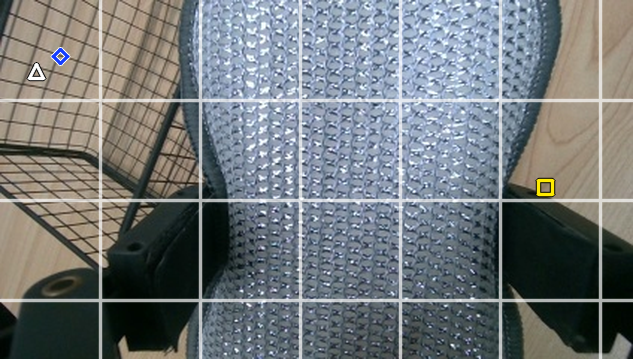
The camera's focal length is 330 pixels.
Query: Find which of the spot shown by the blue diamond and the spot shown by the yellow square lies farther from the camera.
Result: The spot shown by the blue diamond.
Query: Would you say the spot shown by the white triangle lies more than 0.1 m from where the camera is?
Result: Yes.
